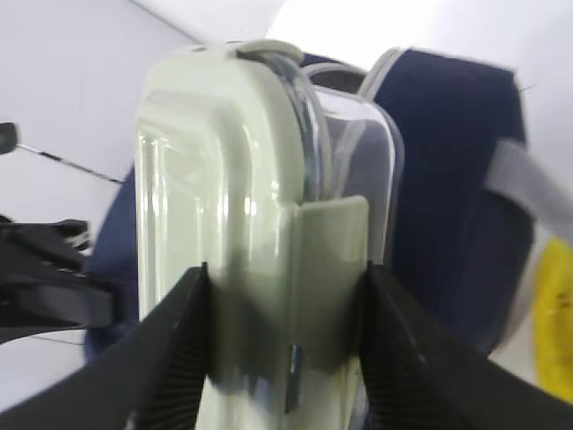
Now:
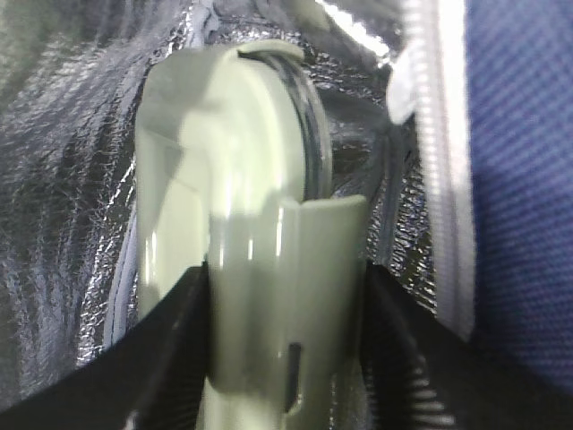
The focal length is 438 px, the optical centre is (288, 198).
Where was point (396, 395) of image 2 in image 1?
on the gripper
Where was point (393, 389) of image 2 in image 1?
on the gripper
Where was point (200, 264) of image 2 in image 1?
moved
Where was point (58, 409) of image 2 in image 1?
on the gripper
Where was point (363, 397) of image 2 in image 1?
moved
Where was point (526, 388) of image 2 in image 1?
on the gripper
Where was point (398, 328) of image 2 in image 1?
on the gripper
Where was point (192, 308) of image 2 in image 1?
on the gripper
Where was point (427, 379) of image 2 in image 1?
on the gripper
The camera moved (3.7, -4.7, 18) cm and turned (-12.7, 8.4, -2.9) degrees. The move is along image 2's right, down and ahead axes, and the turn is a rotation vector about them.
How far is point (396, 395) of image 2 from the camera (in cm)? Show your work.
Match in image 1: it moves with the camera, so can't triangulate
Depth by eye ≈ 8.3 cm
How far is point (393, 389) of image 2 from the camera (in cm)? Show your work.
Match in image 1: it moves with the camera, so can't triangulate
Depth by eye ≈ 8.5 cm
